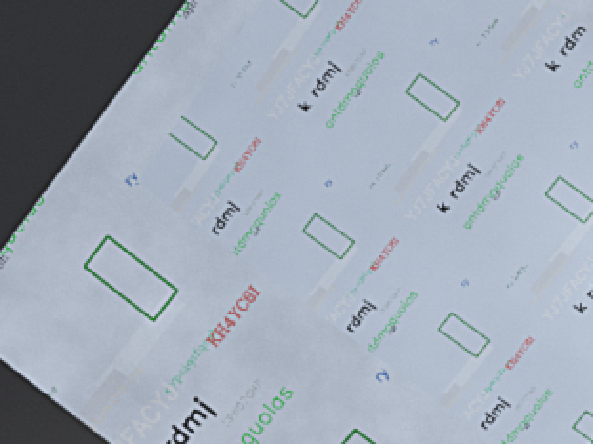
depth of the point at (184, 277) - 390 mm.
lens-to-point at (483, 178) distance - 383 mm.
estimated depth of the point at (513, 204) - 385 mm.
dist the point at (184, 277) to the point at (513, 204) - 189 mm.
